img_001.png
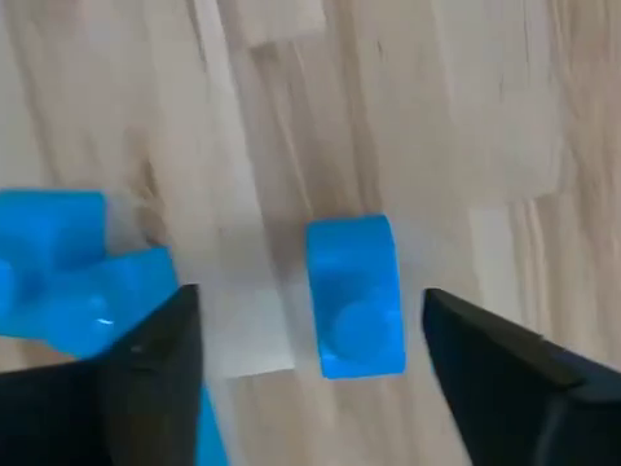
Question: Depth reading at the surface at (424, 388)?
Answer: 19.2 centimetres, roughly.

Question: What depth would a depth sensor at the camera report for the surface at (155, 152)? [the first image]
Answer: Around 18.8 centimetres.

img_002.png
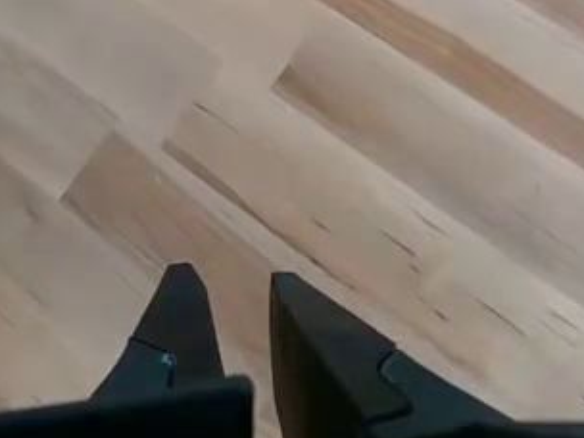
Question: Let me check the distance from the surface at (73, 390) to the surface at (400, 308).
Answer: Approximately 13.3 centimetres.

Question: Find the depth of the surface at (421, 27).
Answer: About 25.9 centimetres from the camera.

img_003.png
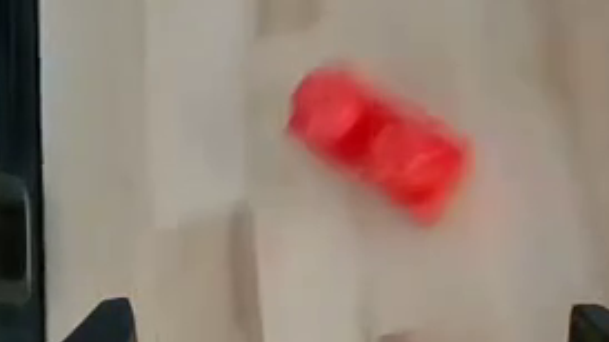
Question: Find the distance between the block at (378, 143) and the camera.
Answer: Looks like 24.6 centimetres.

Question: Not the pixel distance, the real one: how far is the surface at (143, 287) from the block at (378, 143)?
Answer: ~11.7 centimetres

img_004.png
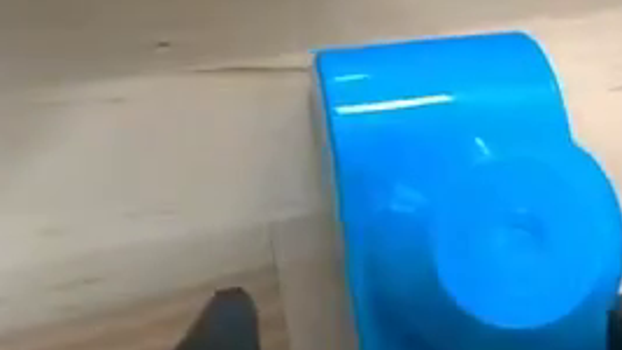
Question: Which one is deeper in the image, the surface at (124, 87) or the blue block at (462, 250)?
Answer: The surface at (124, 87) is farther.

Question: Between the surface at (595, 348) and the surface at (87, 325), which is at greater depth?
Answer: The surface at (87, 325), I'd say.

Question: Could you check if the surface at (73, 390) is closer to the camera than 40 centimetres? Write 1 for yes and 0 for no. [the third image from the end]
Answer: 1

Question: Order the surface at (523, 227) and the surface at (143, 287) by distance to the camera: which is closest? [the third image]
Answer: The surface at (523, 227), it seems.

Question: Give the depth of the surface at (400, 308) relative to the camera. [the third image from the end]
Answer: It's roughly 24.7 centimetres from the lens.

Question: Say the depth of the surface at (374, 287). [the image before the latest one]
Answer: Somewhere near 26.7 centimetres.

